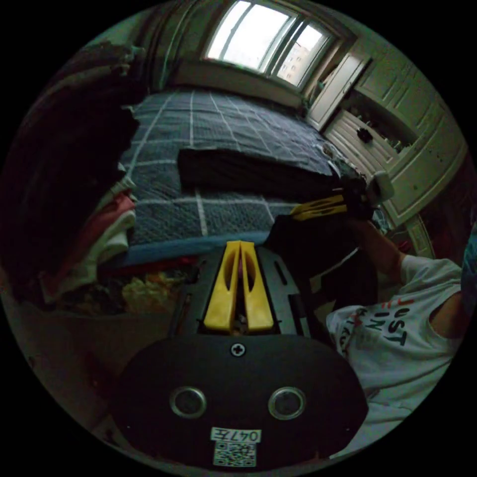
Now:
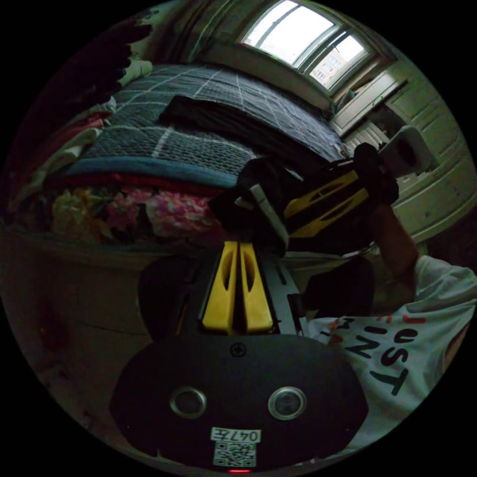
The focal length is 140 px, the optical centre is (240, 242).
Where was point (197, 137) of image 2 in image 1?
[222, 201]
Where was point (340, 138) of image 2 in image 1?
[319, 133]
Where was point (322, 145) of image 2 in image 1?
[307, 152]
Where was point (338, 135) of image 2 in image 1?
[317, 130]
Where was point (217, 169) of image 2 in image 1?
[250, 230]
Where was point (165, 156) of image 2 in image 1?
[212, 232]
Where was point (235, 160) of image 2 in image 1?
[258, 217]
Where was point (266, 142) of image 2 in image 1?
[270, 184]
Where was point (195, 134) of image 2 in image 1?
[219, 197]
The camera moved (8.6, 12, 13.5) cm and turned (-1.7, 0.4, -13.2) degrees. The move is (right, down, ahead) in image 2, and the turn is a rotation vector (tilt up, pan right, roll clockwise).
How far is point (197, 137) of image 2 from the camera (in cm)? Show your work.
Match in image 1: (222, 201)
Lens distortion: too large to triangulate
Depth by eye ≈ 29.6 cm
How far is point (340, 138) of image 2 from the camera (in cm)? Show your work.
Match in image 1: (319, 133)
Lens distortion: too large to triangulate
Depth by eye ≈ 153.4 cm
